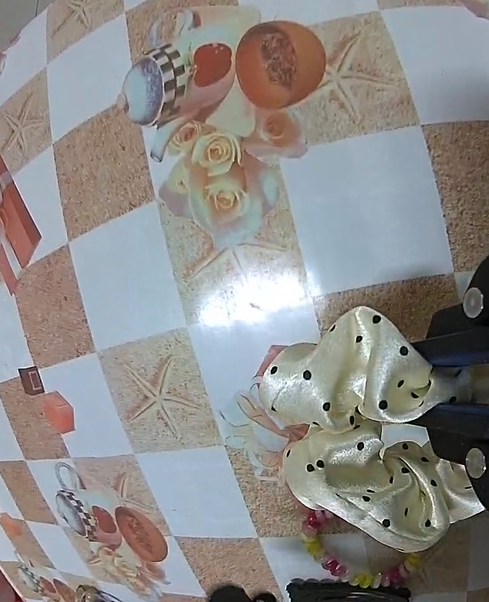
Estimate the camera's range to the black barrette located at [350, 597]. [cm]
17.9 centimetres
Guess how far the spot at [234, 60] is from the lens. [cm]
16.4 centimetres
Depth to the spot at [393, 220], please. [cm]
15.2 centimetres
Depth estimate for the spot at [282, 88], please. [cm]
15.9 centimetres
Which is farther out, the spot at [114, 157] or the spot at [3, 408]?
the spot at [3, 408]
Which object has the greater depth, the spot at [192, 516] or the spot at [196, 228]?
the spot at [192, 516]
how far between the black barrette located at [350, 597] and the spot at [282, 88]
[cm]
28.7 centimetres
